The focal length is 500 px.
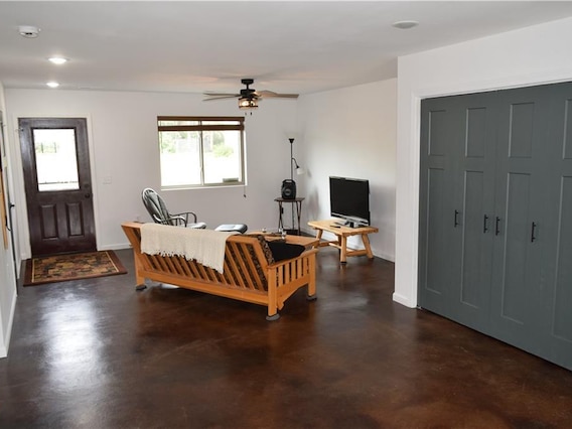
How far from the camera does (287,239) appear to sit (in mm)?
5716

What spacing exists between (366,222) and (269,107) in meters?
2.96

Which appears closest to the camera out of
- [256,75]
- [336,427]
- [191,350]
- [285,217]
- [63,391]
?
[336,427]

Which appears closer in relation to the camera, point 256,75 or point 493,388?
point 493,388

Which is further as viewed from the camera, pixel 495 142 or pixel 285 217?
pixel 285 217

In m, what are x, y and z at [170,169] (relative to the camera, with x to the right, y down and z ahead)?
(-1.85, -0.72, 8.04)

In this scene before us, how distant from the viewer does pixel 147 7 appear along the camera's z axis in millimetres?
2781

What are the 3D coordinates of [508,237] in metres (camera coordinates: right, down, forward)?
(1.69, 0.17, 3.74)

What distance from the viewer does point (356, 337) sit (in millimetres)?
4092

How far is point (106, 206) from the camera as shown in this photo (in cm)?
755

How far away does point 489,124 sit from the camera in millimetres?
3802

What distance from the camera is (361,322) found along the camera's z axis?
442 centimetres

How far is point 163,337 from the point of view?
419 centimetres

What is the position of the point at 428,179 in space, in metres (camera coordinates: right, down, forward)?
(1.28, -0.31, 4.43)

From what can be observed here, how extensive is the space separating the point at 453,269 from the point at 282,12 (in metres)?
2.62

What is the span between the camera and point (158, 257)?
5.26 meters

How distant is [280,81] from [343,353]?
3.68 m

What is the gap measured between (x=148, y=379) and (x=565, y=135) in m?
3.25

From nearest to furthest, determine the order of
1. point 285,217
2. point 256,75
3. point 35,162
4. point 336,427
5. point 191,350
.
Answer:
point 336,427
point 191,350
point 256,75
point 35,162
point 285,217

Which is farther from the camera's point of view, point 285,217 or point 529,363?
point 285,217

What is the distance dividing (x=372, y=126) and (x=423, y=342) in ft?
11.7

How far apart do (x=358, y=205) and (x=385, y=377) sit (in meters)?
3.61

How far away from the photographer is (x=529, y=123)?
137 inches
